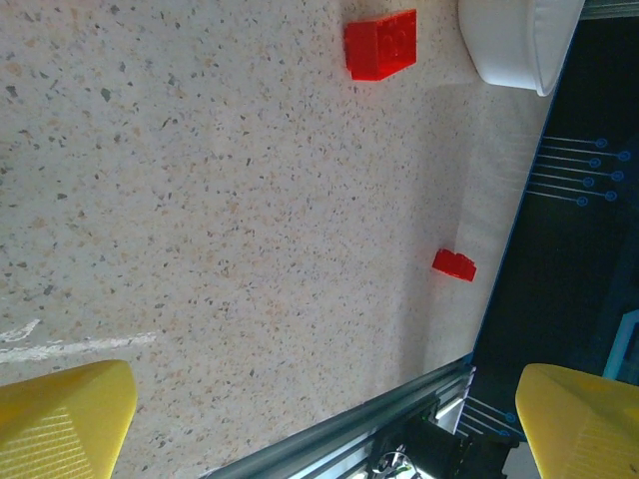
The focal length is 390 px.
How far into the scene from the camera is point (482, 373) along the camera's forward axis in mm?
771

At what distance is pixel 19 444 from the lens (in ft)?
0.197

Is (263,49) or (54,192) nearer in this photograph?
(54,192)

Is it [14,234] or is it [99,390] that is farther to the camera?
[14,234]

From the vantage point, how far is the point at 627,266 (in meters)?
0.658

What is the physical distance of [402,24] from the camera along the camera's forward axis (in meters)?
0.232

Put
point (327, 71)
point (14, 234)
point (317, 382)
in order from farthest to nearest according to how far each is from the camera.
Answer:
point (317, 382) > point (327, 71) > point (14, 234)

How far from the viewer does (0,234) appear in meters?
0.126

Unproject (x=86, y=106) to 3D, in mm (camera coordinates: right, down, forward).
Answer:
(-82, -47, 135)

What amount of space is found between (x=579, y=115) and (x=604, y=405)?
2.735ft

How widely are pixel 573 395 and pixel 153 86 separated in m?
0.164

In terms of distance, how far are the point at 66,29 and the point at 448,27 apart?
0.299 m

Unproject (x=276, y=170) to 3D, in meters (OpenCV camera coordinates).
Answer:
(-0.024, -0.038, 0.214)

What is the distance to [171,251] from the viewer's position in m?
0.177

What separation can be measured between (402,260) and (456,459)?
27.3 cm

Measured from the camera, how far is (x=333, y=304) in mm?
299

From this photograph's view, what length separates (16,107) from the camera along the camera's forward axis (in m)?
0.121
